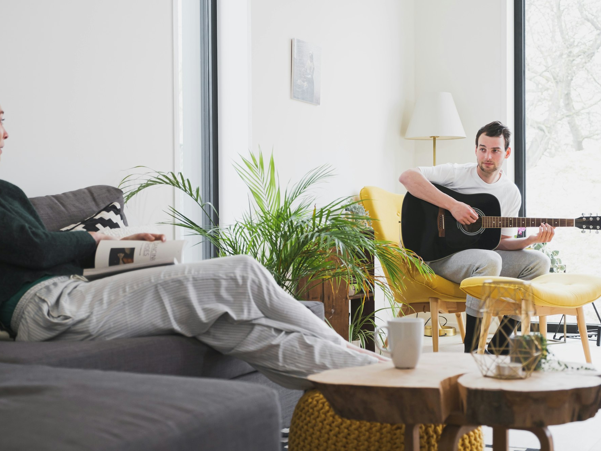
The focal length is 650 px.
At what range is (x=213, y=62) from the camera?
10.7 ft

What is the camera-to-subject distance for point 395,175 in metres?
4.59

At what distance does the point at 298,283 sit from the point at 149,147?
2.71ft

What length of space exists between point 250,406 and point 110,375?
0.88 feet

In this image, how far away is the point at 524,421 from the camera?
110 centimetres

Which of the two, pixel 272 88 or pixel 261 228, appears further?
pixel 272 88

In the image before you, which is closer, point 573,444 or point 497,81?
point 573,444

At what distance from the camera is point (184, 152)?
3111 mm

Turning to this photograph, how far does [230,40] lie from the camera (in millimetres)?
3253

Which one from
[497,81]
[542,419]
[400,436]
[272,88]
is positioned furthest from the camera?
[497,81]

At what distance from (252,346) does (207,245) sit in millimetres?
1725

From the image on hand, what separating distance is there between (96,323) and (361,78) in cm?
298

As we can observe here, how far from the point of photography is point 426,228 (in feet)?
11.1

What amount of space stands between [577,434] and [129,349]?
156cm

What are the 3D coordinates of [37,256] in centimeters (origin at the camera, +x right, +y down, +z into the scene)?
(-65, 8, 160)

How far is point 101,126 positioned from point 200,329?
1.17m

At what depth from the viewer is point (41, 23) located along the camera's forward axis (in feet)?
7.27

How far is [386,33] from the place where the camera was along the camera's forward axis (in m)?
4.46

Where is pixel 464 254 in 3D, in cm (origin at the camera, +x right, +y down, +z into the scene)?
(83, 15, 327)

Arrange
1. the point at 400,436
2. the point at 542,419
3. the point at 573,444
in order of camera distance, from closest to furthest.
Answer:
the point at 542,419
the point at 400,436
the point at 573,444

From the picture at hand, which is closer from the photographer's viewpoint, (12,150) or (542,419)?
(542,419)

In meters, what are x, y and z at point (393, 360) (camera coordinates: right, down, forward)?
(0.19, 0.27, 1.31)

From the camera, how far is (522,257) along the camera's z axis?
3.42 meters
